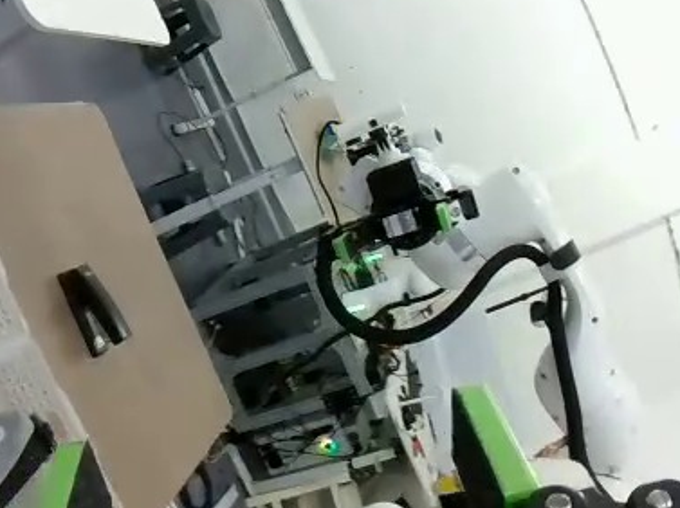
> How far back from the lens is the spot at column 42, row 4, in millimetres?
922
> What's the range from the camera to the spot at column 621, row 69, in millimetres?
3685
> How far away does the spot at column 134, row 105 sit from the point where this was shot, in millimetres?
2995
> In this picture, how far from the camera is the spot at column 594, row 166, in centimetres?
388.6
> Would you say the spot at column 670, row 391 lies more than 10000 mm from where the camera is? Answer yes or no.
No
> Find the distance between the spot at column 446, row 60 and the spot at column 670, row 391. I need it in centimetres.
272.7
